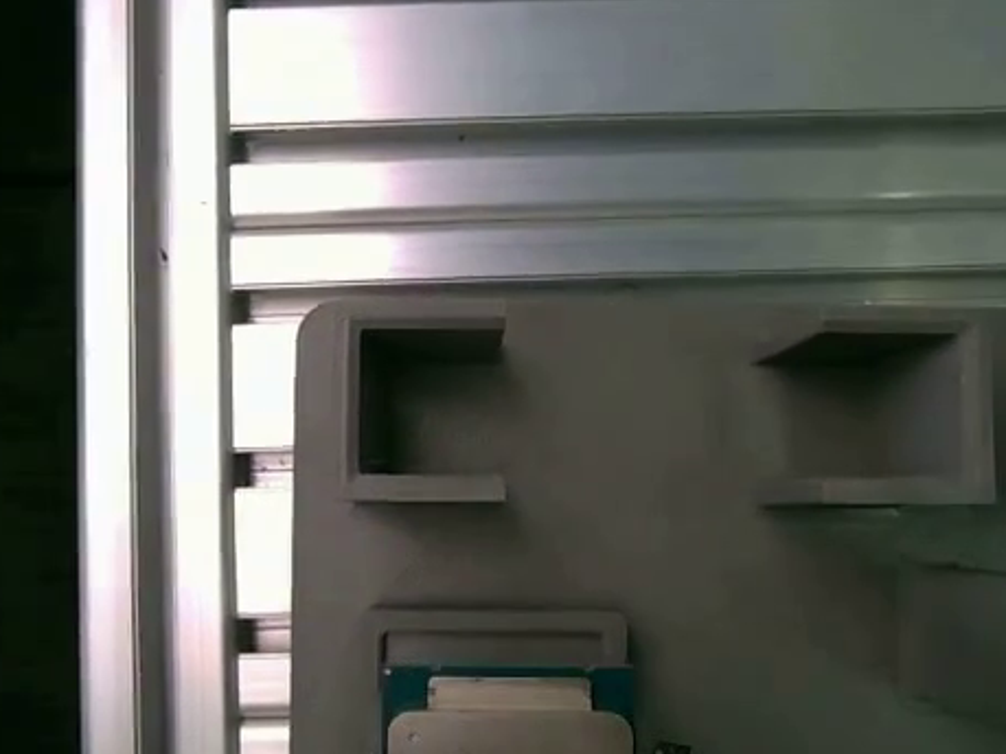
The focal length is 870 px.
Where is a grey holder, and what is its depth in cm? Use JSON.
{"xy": [884, 404], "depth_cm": 19.6}
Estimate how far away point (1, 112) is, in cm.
106.4
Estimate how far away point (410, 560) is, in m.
0.203
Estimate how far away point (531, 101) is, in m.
0.214
